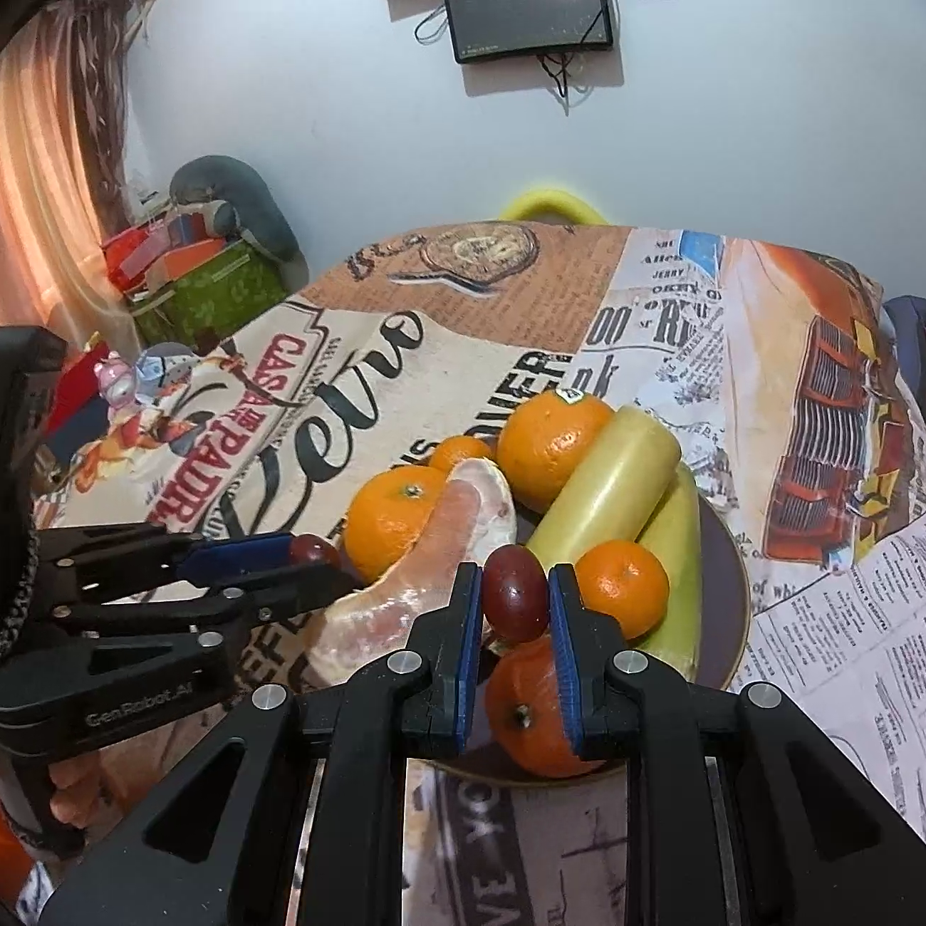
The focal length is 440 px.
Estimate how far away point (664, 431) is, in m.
0.171
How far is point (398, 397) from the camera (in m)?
0.328
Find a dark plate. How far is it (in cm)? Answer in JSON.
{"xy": [722, 570], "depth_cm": 18.0}
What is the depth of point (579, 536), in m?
0.162
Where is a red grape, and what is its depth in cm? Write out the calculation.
Pixel: (513, 586)
Edge pixels: (511, 545), (517, 643)
Size in the image = √((517 - 511)² + (643 - 545)²) = 98 px
Actual size ≈ 2.7 cm
Depth = focal length × actual size / size in the image = 440 × 2.7 / 98 = 12.1 cm
